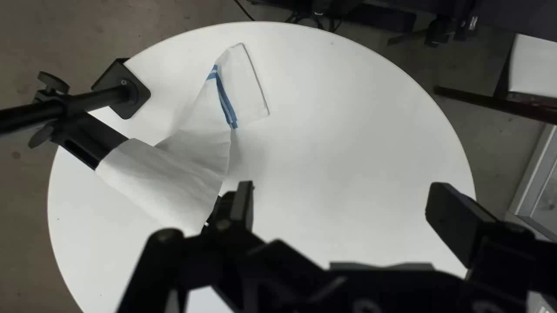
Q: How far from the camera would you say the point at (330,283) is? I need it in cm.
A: 8.2
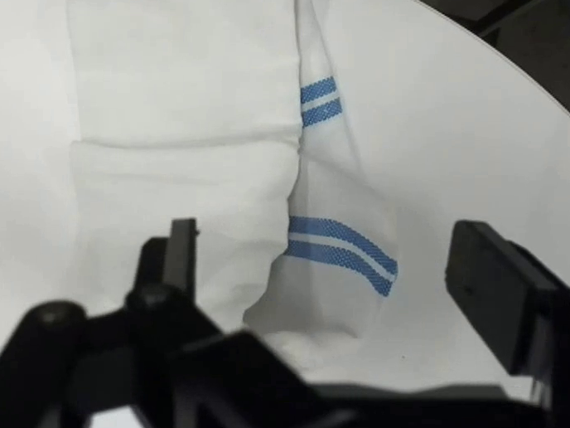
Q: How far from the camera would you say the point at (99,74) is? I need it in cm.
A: 37.9
